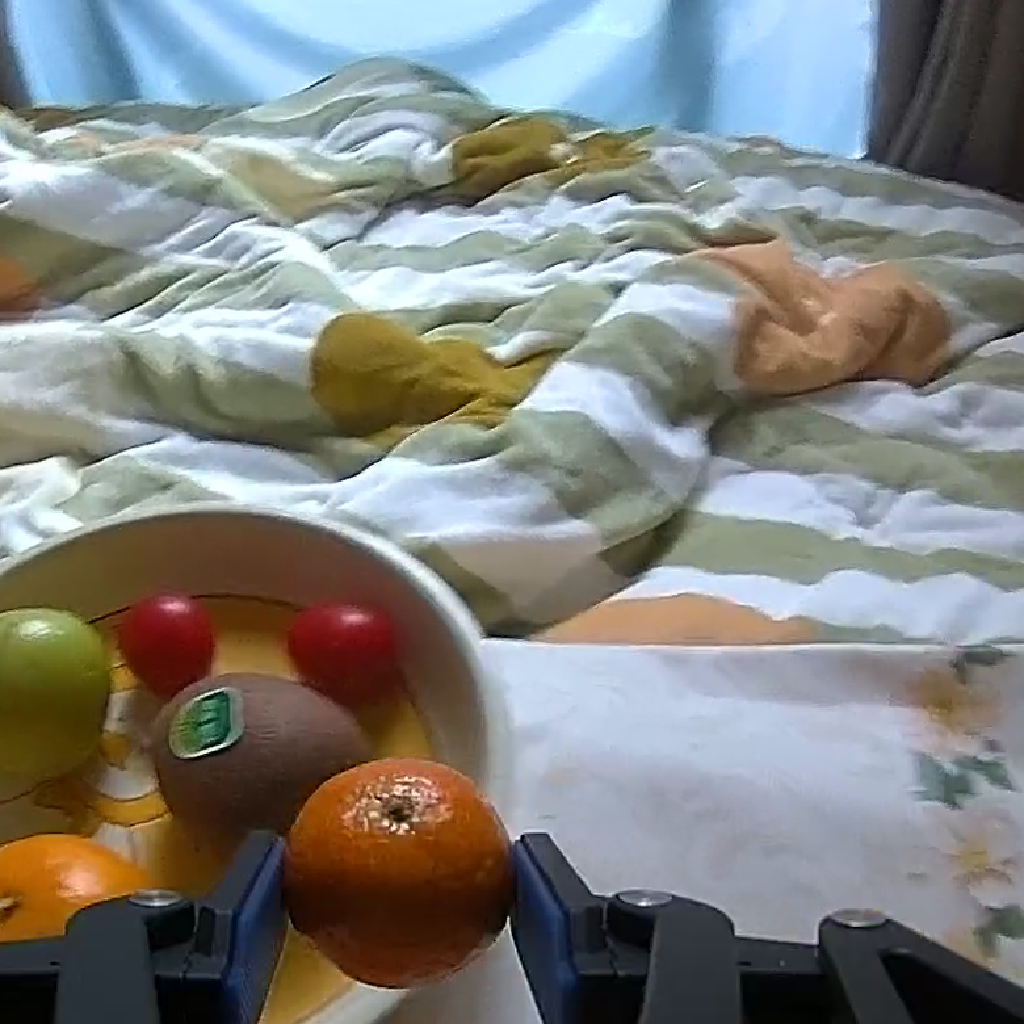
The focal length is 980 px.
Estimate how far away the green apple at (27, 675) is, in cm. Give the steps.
Real span ≈ 4.7 cm
Endpoints: (27, 609), (27, 775)
Span in the image = 775 − 609 = 166 px
Depth = focal length × real span / span in the image = 980 × 4.7 / 166 = 27.7 cm
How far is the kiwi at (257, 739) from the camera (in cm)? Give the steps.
Real span ≈ 4.7 cm
Endpoints: (174, 815), (311, 691)
Span in the image = √((311 − 174)² + (815 − 691)²) = 185 px
Depth = focal length × real span / span in the image = 980 × 4.7 / 185 = 24.9 cm
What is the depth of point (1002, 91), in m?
0.898
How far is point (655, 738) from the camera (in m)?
0.285
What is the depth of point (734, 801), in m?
0.265
